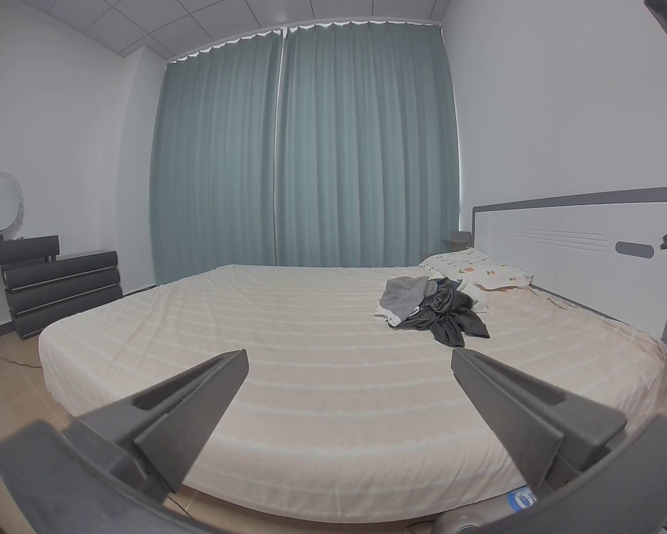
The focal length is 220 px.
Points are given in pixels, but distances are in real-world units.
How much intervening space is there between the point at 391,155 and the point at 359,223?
68.8 cm

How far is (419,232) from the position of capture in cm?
190.1

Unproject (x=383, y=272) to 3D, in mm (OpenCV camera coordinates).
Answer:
(335, 37, 1491)

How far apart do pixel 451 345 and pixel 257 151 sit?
2160 millimetres

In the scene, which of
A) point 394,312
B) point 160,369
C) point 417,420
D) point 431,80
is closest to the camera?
point 417,420

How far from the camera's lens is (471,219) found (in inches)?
61.87

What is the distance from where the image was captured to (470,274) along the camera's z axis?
0.991 meters

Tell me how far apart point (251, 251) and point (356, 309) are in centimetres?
156.4

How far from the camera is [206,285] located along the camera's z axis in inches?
46.53

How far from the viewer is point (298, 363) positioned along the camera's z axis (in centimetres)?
52.9

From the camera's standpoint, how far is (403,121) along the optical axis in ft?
5.580

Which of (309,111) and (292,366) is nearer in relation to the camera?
(292,366)

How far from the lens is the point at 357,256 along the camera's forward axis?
1.996 metres

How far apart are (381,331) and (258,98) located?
2.346m

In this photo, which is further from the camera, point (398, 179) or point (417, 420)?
point (398, 179)

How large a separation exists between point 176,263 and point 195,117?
163.7 cm

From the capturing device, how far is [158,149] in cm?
200.2

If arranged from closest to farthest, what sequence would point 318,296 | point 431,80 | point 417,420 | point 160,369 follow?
1. point 417,420
2. point 160,369
3. point 318,296
4. point 431,80

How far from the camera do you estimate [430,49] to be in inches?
58.03

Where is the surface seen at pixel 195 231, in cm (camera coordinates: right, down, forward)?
(-148.5, -35.3, 215.7)

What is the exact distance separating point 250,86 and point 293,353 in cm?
247.7

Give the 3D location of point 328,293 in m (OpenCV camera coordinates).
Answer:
(-0.022, 0.128, 1.068)

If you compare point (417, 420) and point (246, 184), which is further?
point (246, 184)
